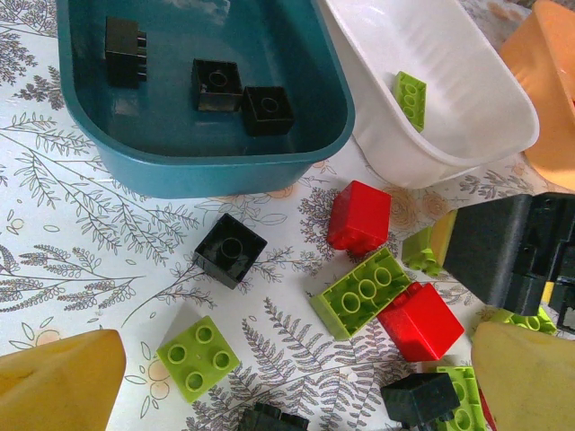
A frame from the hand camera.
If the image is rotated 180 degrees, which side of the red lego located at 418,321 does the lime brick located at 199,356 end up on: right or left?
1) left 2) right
2

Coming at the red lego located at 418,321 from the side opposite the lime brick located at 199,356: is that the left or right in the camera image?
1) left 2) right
2

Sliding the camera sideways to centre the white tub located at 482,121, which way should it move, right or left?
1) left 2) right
2

